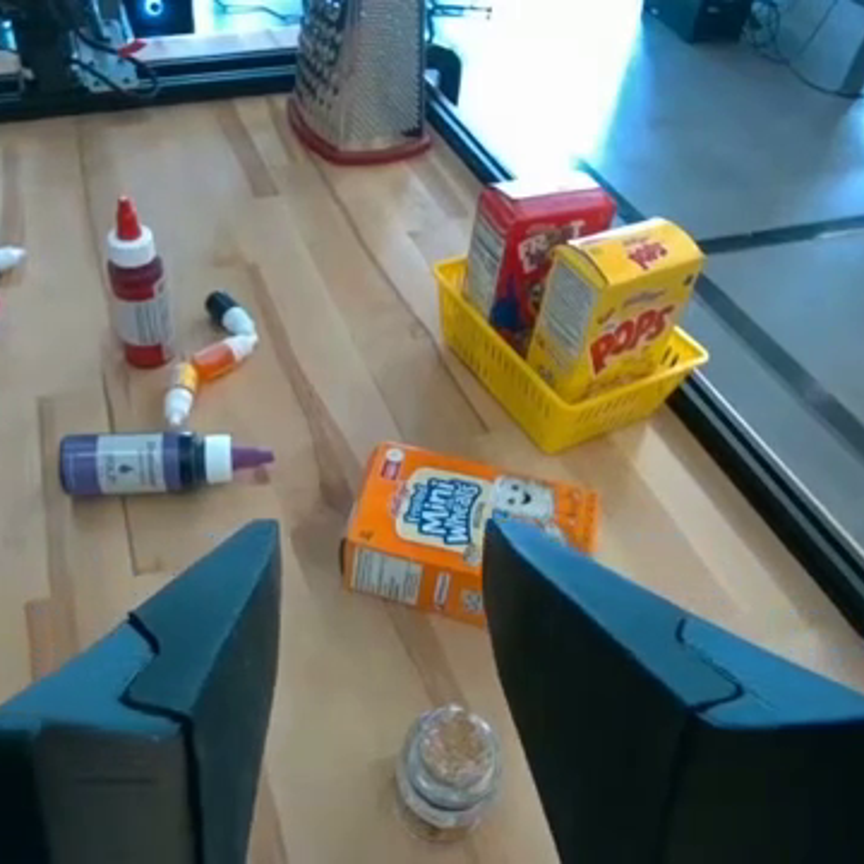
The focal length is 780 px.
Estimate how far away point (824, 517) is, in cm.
44.1
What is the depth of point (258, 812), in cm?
33.9
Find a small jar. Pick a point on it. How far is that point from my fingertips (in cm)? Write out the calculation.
Where the fingertips would meet: at (399, 557), depth ≈ 10.9 cm
Small jar: at (447, 766), depth ≈ 30.1 cm
Ahead = object depth - fingertip depth = 30.1 - 10.9 = 19.2 cm
Right of the fingertips ≈ 3.7 cm
Down from the fingertips ≈ 11.4 cm
Straight-line distance = √(ahead² + right² + down²) = √(19.2² + 3.7² + 11.4²) = 22.6 cm
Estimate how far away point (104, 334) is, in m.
0.557
